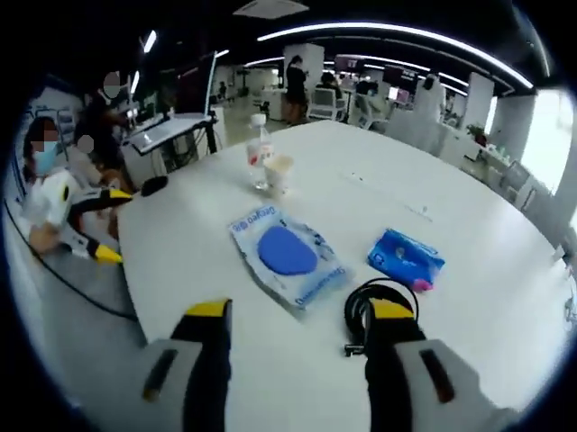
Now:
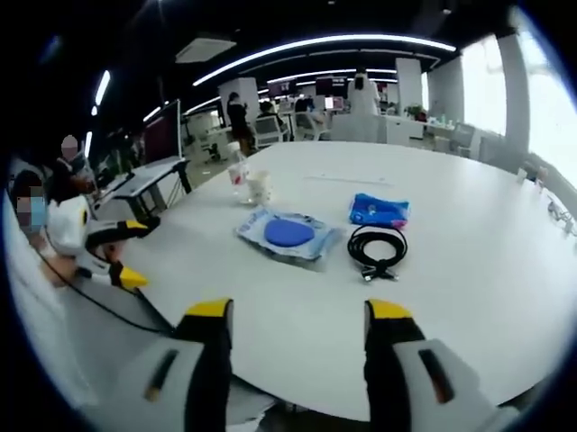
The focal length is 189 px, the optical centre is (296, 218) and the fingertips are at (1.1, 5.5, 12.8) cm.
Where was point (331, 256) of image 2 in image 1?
[323, 306]
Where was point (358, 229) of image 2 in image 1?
[370, 280]
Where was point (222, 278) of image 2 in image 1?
[195, 284]
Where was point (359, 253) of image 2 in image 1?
[354, 320]
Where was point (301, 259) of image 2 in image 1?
[285, 300]
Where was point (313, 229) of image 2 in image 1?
[317, 257]
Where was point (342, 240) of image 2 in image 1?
[345, 287]
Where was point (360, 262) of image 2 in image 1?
[350, 331]
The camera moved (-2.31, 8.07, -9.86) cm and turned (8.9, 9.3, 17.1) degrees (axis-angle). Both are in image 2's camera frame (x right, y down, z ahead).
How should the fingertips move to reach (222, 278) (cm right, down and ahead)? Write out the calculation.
Same point in image 1: (195, 284)
Lens distortion: too large to triangulate
Estimated depth ≈ 30.9 cm
Right of the camera ≈ -13.3 cm
Down from the camera ≈ 10.9 cm
From the fingertips = (right, down, depth) − fingertips = (-13.3, 10.9, 30.9) − (1.1, 5.5, 12.8) = (-14.4, 5.4, 18.1) cm
Would the fingertips close on that exact spot? no
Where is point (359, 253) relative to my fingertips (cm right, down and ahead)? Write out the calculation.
Same point in image 1: (354, 320)
Lens distortion: too large to triangulate
Estimated depth ≈ 30.1 cm
Right of the camera ≈ 10.6 cm
Down from the camera ≈ 5.9 cm
From the fingertips = (right, down, depth) − fingertips = (10.6, 5.9, 30.1) − (1.1, 5.5, 12.8) = (9.5, 0.4, 17.3) cm
Would the fingertips close on that exact spot? no
